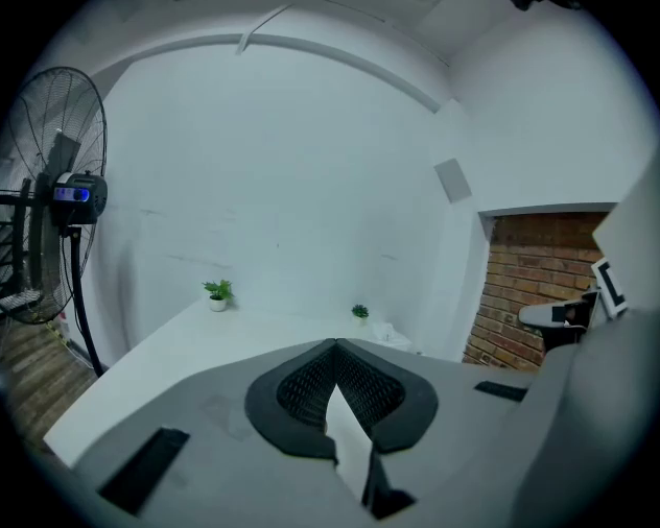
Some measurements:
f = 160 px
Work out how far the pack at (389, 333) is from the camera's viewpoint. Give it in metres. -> about 0.457 m
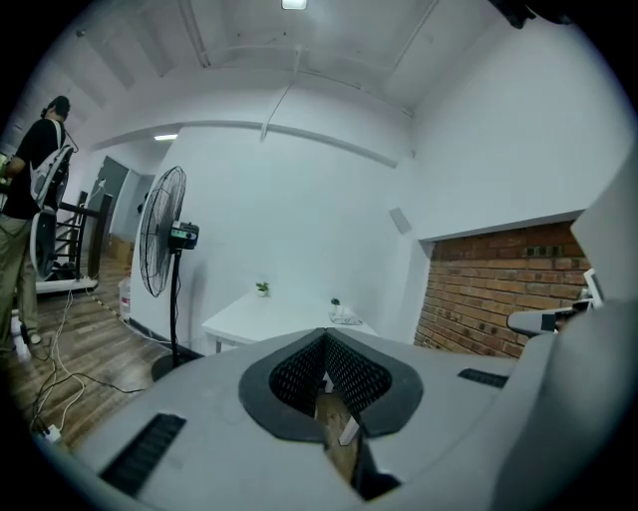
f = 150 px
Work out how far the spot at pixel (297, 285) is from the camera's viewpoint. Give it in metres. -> about 1.041 m
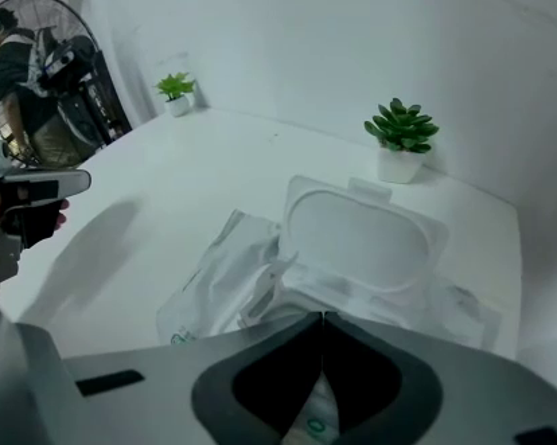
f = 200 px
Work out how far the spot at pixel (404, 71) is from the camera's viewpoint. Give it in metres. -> about 0.159 m
